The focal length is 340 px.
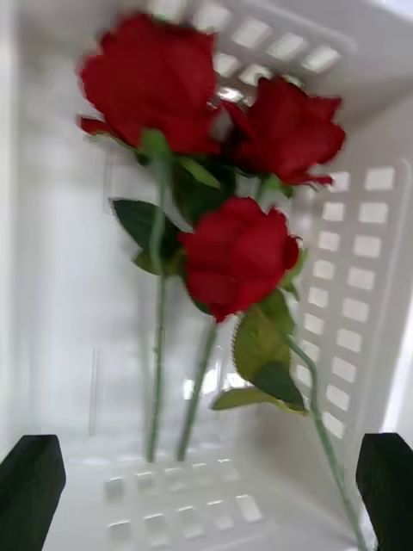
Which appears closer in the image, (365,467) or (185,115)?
(365,467)

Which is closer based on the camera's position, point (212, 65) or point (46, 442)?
point (46, 442)

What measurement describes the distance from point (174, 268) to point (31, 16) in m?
0.171

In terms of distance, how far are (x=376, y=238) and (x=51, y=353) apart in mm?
253

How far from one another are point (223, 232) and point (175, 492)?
0.707 ft

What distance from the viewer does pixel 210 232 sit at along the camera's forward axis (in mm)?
201

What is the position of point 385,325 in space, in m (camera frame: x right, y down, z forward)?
(0.131, 0.034, 0.239)

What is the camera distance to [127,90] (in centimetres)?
17.9

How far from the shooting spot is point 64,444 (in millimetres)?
262

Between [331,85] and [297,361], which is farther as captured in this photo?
[297,361]

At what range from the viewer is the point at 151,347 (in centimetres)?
27.2

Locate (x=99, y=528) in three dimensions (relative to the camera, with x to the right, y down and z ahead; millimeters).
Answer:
(-72, 176, 234)

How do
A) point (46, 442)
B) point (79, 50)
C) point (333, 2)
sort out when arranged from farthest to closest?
point (79, 50)
point (333, 2)
point (46, 442)

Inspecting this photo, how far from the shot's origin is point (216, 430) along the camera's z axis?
1.021 ft

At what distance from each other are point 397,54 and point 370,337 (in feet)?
0.603

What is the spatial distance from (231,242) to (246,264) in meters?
0.016

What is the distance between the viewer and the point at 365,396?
252mm

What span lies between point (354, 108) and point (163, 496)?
33.4 cm

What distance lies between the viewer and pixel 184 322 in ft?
0.914

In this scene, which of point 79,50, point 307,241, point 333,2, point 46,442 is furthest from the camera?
point 307,241

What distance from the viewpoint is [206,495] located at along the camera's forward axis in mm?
272

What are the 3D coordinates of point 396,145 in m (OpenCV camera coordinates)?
(0.136, -0.093, 0.235)

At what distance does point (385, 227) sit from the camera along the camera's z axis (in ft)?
0.790
